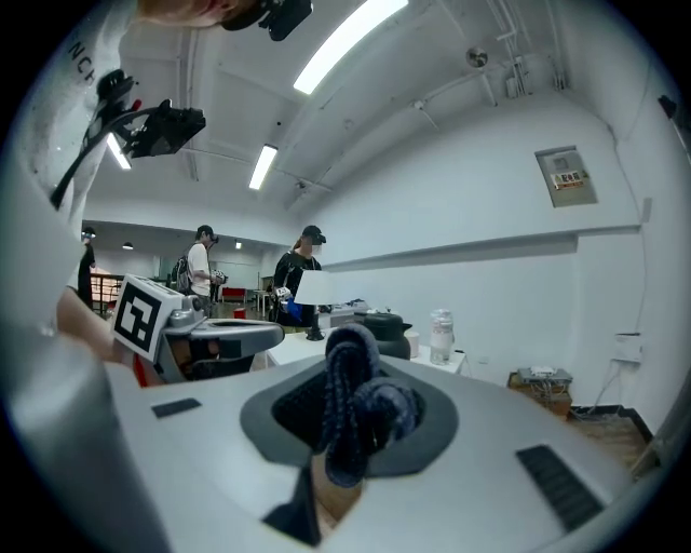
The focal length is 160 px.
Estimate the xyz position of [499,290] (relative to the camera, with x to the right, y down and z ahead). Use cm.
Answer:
(138.3, 13.8, 119.2)

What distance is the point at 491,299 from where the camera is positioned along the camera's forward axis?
1.238 m

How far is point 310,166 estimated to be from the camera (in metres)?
2.770

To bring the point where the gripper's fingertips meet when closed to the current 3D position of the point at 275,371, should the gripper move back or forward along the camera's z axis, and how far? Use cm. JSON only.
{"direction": "back", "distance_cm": 3.6}

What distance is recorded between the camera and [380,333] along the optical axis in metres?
0.339

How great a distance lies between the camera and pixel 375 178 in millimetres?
2306

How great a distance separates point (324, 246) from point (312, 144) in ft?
6.269

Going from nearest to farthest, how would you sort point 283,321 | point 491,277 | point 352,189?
point 283,321, point 491,277, point 352,189

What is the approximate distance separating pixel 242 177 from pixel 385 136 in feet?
10.126

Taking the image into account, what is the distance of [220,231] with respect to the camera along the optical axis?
316.8cm

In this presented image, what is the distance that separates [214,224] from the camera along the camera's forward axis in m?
3.049

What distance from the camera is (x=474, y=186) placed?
4.197 feet

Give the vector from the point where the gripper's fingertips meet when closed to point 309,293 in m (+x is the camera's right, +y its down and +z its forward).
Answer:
(-0.193, 0.037, 0.678)

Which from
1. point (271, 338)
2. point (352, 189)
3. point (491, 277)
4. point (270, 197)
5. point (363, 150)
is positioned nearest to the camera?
point (271, 338)

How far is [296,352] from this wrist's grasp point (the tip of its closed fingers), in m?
0.622

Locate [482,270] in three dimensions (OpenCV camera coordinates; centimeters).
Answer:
(128.1, -4.4, 132.7)

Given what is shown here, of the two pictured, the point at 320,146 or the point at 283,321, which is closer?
the point at 283,321

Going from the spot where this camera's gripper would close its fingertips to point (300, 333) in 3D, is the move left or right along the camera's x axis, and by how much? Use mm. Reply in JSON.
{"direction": "left", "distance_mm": 291}

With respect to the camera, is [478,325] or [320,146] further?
[320,146]

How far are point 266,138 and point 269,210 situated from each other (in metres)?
1.957

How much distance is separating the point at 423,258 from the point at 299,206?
11.564 feet

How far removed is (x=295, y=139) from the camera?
6.853 ft

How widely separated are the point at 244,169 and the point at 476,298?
172.97 inches

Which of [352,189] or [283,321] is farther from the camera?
[352,189]

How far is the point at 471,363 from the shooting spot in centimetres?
129.8

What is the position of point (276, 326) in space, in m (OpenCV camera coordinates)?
(-0.087, 0.061, 0.179)

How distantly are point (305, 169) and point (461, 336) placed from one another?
3660mm
